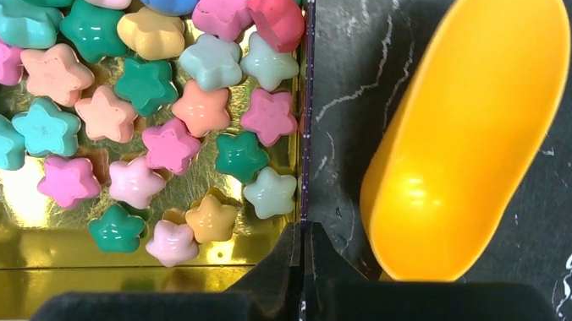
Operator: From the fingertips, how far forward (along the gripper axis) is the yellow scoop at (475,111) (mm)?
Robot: About 27mm, forward only.
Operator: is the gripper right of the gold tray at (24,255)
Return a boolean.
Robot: True
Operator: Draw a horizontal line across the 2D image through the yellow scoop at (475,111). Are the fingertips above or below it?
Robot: The fingertips appear below the yellow scoop at (475,111) in the 2D image.
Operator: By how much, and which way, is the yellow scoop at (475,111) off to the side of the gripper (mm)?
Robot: That's 65mm right.
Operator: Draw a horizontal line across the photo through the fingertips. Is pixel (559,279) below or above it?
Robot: In the photo, pixel (559,279) is below the fingertips.
